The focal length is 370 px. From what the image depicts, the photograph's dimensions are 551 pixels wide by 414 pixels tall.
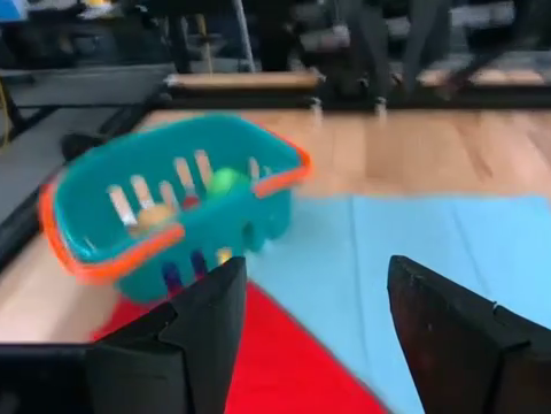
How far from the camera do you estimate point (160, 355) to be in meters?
0.055

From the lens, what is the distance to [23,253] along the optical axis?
0.417 metres

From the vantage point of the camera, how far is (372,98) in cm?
60.8

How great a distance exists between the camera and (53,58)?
3.459 m

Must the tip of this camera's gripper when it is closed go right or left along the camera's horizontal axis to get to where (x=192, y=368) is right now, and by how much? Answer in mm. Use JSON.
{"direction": "left", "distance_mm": 25}

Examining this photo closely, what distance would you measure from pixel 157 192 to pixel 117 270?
172 mm

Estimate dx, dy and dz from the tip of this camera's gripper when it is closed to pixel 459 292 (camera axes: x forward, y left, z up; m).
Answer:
(-0.030, -0.028, 0.002)

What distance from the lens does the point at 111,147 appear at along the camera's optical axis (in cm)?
38.1

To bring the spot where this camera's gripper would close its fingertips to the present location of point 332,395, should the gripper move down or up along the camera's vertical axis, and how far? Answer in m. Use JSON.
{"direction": "down", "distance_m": 0.114}

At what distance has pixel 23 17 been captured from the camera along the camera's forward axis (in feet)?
5.579

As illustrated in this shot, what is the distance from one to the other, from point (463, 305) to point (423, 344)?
0.044 feet

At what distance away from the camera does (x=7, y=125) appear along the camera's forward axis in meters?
2.570

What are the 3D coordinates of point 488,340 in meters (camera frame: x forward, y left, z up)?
(0.060, -0.035, -0.022)

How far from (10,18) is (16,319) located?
1.941m

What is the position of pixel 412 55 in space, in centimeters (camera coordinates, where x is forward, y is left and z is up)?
(27.6, -10.3, 11.3)

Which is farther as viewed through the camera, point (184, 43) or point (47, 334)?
point (184, 43)

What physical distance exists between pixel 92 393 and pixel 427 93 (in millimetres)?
656

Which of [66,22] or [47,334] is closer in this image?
[47,334]

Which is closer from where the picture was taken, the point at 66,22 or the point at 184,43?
the point at 66,22

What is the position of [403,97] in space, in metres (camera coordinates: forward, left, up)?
(0.605, -0.209, 0.179)

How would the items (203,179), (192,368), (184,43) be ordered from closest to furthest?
(192,368)
(203,179)
(184,43)

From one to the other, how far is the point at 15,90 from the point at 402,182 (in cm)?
375.9

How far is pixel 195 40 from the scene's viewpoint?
2.343m

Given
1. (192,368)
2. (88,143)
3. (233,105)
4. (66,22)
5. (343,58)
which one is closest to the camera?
(192,368)

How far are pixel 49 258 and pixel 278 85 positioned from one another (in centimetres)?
47.9

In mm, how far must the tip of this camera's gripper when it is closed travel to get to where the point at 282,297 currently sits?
232

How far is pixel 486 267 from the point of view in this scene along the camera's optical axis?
34.3 cm
